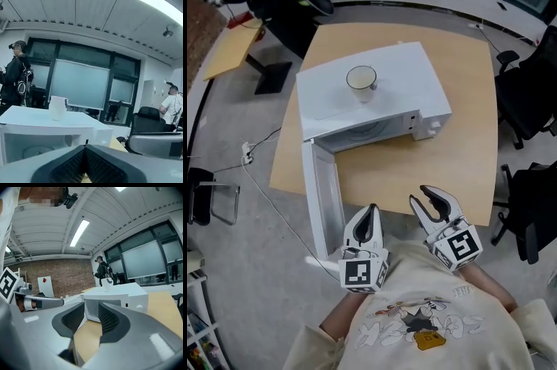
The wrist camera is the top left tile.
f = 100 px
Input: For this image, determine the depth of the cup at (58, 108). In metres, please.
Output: About 0.35 metres
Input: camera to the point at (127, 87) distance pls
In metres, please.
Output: About 2.86 metres
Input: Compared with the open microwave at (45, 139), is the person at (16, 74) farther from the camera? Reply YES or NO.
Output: YES
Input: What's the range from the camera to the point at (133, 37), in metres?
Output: About 2.35 metres
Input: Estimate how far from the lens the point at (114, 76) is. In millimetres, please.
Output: About 2777 millimetres
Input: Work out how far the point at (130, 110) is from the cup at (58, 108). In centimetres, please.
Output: About 290 centimetres
